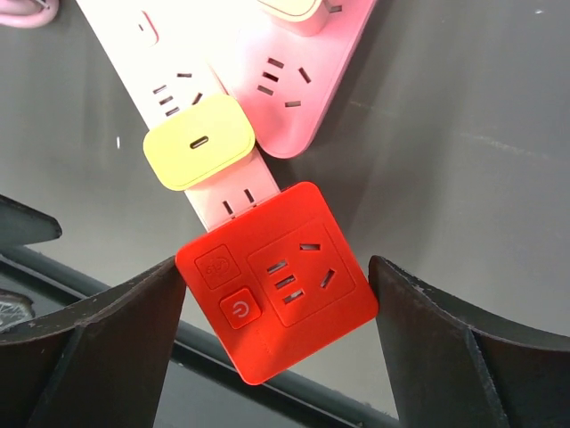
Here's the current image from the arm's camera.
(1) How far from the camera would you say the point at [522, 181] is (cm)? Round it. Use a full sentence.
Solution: The range from the camera to the point at [522, 181] is 17 cm.
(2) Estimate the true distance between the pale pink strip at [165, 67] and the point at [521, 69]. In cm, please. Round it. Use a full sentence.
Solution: Taking depth into account, the pale pink strip at [165, 67] and the point at [521, 69] are 17 cm apart.
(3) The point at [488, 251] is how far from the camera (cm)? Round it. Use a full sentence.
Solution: In camera coordinates, the point at [488, 251] has a depth of 18 cm.
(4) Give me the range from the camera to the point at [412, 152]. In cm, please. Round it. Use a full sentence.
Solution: Along the camera's viewing axis, the point at [412, 152] is 18 cm out.
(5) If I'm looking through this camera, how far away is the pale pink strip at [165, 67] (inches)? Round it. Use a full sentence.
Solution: The pale pink strip at [165, 67] has a depth from the camera of 7 in.
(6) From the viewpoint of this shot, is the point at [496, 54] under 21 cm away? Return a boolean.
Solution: true
